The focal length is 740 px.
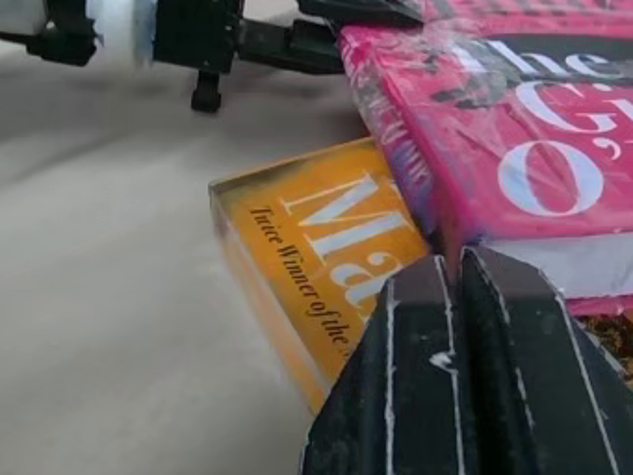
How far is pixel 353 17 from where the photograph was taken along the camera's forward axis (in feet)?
0.92

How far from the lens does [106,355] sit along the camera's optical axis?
250 mm

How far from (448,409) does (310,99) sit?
28.8 cm

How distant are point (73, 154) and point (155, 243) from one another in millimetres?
63

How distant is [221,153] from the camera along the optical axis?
1.039ft

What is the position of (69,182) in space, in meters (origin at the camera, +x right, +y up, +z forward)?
(-0.099, 0.022, 0.302)

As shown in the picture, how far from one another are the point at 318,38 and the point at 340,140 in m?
0.05

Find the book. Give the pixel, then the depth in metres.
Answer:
(628,143), 0.203 metres

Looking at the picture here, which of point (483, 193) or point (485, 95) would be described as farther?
point (485, 95)

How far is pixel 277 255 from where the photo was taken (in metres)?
0.25

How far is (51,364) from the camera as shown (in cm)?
24.6

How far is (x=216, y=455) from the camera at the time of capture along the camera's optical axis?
227mm

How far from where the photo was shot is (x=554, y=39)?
0.906ft

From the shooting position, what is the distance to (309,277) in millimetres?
241

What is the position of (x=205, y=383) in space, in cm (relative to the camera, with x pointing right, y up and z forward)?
(-3.6, -4.7, 24.4)

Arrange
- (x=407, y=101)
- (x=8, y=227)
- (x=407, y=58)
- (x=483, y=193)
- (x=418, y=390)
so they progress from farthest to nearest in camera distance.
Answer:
(x=8, y=227) → (x=407, y=58) → (x=407, y=101) → (x=483, y=193) → (x=418, y=390)

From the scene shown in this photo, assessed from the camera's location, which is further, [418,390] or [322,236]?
[322,236]

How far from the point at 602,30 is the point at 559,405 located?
261 mm
